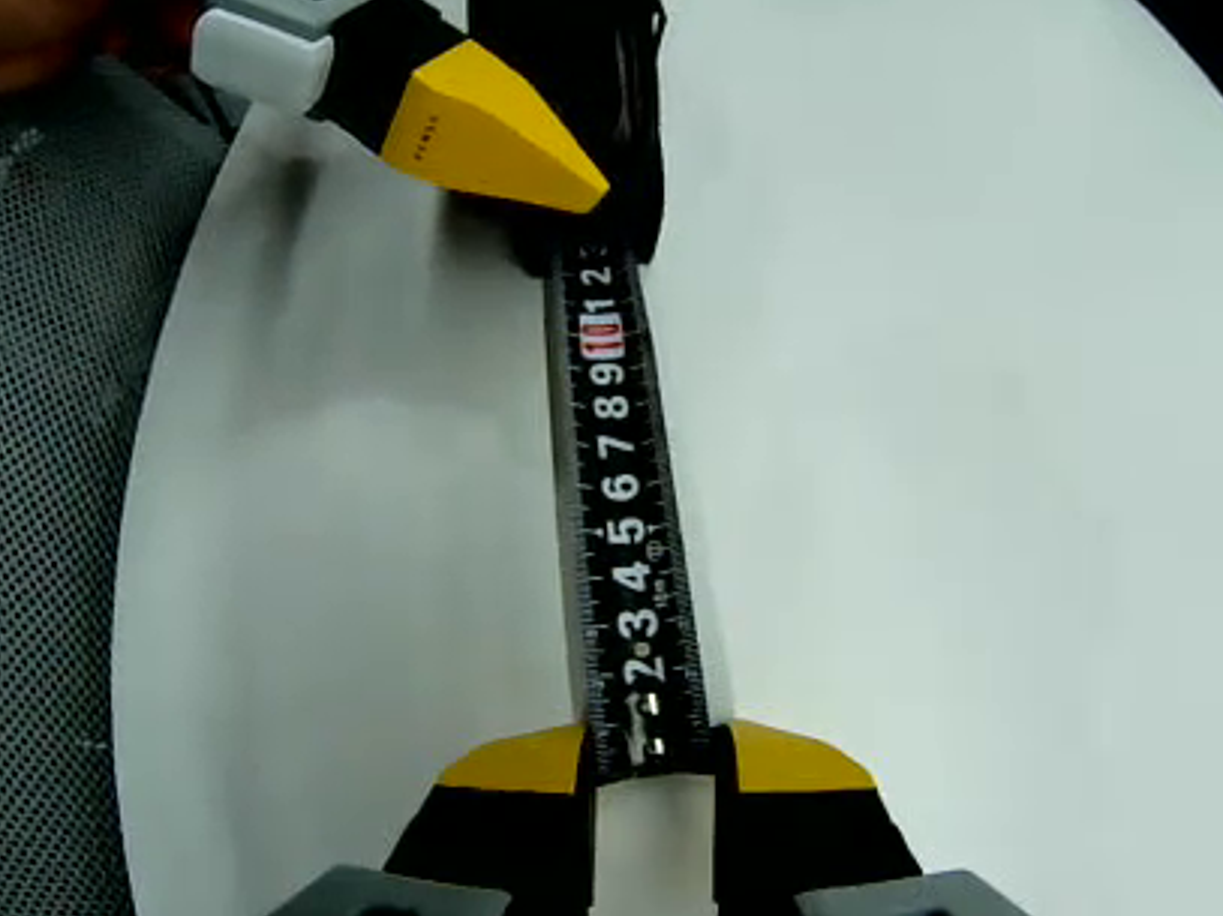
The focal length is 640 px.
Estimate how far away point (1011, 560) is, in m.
0.14
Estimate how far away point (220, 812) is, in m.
0.11
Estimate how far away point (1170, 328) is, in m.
0.17
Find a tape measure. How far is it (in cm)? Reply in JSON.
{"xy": [644, 710], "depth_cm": 10.7}
